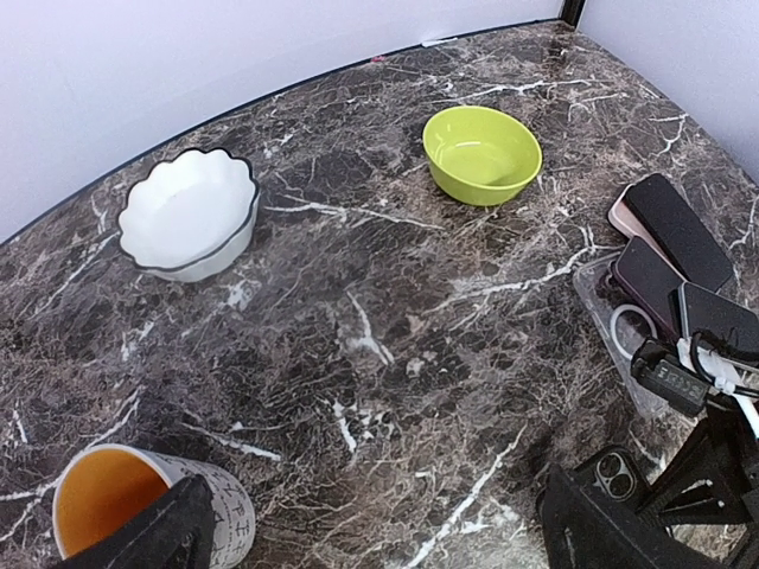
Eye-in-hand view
- Assuming camera axes x forward, y right, z down, what's the position vector of the dark phone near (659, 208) with respect to the gripper fingertips, in cm?
= (26.6, 31.2, -13.9)
